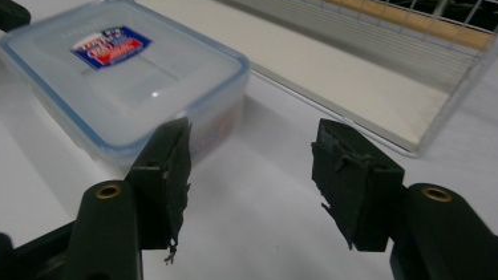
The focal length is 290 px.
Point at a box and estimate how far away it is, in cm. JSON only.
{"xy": [124, 72], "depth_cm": 20.5}
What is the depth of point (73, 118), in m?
0.177
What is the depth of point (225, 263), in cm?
18.2
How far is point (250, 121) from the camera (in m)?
0.265
